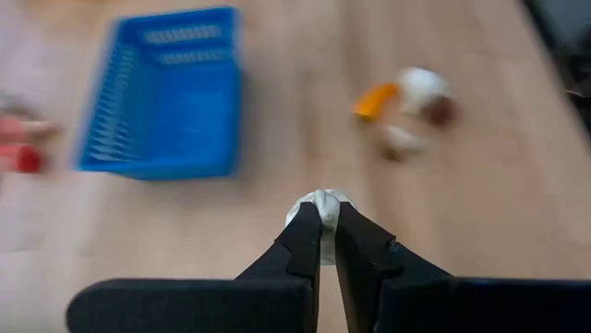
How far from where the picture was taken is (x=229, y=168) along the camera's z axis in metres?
0.240

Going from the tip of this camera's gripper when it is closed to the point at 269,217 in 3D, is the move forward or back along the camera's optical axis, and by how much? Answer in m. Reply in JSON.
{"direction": "forward", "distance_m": 0.133}

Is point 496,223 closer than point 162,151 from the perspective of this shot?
Yes

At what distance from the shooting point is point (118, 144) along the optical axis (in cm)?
24.7

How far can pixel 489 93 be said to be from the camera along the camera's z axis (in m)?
0.269

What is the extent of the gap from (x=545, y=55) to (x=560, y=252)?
18.8 centimetres

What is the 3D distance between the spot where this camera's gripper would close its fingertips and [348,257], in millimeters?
29

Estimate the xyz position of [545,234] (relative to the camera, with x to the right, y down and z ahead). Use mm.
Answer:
(182, 47, 217)

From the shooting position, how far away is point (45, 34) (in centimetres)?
36.1

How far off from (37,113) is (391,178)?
36.5 cm

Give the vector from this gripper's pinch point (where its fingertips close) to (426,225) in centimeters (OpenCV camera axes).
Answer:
(8.8, 2.3, 11.9)

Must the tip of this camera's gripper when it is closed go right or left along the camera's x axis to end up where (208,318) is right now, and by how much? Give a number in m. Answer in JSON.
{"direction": "left", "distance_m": 0.021}

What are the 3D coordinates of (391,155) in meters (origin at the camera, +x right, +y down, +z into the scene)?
(0.079, -0.012, 0.254)

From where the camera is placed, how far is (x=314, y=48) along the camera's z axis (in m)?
0.311

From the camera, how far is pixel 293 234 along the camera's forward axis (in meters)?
0.079

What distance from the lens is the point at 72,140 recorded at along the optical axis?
29.3 centimetres

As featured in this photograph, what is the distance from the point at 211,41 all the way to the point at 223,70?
0.103 feet

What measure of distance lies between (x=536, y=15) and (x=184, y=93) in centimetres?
36.7

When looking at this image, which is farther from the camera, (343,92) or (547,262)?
(343,92)

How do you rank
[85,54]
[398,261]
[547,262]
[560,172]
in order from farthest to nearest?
1. [85,54]
2. [560,172]
3. [547,262]
4. [398,261]

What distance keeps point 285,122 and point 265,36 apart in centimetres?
11.4

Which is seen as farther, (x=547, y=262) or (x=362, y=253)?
(x=547, y=262)

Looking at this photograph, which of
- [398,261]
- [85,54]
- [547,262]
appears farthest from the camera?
[85,54]

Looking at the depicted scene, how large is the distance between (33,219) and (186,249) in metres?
0.149

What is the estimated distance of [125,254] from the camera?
24.2 centimetres

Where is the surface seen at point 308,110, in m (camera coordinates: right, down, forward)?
(0.010, -0.055, 0.280)

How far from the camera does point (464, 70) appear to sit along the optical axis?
282 millimetres
